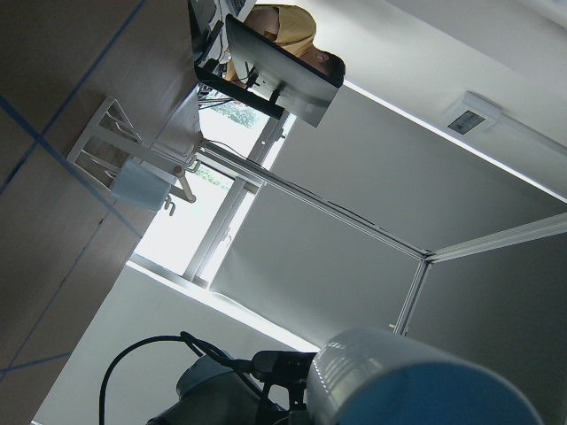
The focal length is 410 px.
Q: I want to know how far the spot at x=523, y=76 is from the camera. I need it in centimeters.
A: 216.2
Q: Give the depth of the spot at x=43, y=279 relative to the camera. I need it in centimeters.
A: 81.3
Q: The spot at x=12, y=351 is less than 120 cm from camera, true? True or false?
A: True.
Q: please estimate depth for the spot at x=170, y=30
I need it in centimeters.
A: 80.7
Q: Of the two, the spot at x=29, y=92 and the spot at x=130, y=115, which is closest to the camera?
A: spot at x=29, y=92
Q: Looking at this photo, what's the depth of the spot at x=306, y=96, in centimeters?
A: 116.7
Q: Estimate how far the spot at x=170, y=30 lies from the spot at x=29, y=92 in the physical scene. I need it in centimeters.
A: 36.9
